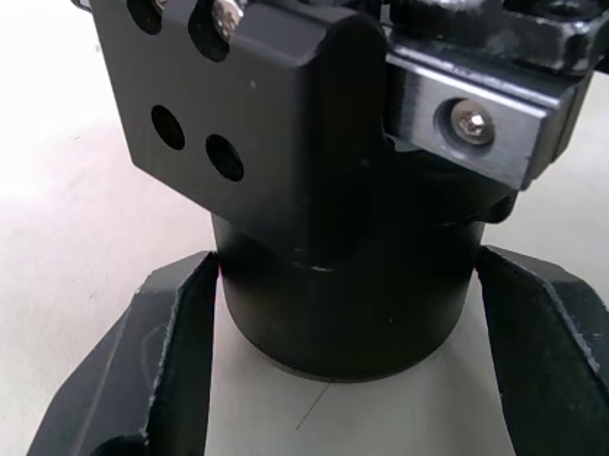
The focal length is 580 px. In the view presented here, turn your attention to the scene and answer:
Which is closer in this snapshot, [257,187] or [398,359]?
[257,187]

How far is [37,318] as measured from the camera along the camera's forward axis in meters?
0.113

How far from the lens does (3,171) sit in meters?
0.150

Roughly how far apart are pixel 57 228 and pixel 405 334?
0.285 ft

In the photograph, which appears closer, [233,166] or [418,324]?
[233,166]

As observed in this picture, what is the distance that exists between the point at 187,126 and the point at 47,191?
0.093 metres

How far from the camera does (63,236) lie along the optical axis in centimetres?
13.0

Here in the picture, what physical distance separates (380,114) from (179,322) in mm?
34

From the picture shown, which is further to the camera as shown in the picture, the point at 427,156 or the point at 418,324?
the point at 418,324

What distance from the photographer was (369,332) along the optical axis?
0.085 m

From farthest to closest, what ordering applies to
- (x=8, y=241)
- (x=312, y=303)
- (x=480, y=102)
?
(x=8, y=241) > (x=312, y=303) > (x=480, y=102)

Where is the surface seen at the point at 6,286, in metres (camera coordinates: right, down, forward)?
(-0.063, 0.012, 0.120)

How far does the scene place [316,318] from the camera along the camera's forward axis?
0.084 m

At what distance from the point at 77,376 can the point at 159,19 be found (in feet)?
0.134

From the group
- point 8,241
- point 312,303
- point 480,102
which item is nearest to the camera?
point 480,102

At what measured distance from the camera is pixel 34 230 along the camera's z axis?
0.432 ft

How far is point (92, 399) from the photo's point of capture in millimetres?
60

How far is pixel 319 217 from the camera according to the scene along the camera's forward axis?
60 mm

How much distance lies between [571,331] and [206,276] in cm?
5.0

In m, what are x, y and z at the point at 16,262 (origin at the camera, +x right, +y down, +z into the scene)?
(-0.063, 0.008, 0.124)

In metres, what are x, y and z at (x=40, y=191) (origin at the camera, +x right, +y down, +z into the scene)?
(-0.066, -0.009, 0.142)

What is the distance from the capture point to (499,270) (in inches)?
3.40

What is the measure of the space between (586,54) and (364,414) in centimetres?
6.7
